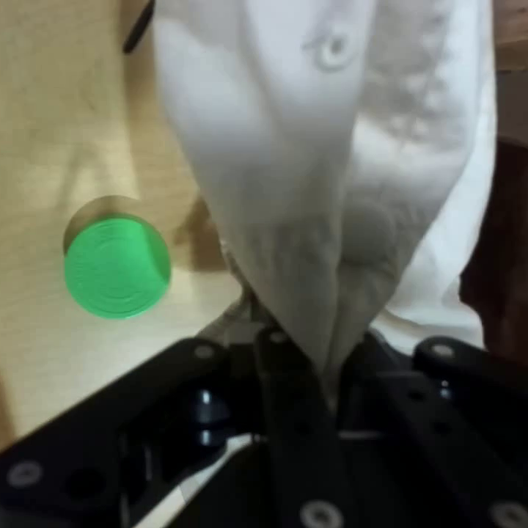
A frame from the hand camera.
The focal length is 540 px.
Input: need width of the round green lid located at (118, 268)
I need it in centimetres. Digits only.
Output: 6.8
